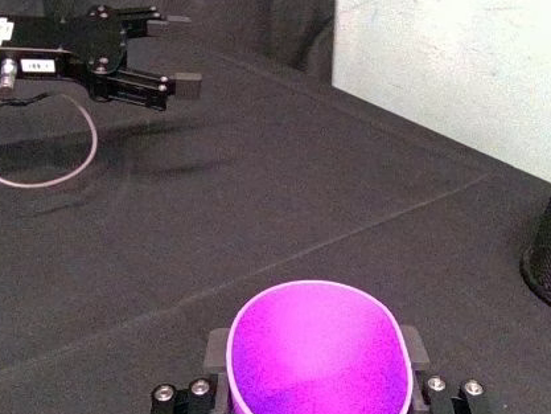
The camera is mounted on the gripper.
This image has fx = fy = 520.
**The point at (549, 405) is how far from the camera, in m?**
0.253

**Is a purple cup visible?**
Yep.

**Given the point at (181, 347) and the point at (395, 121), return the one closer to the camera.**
point at (181, 347)

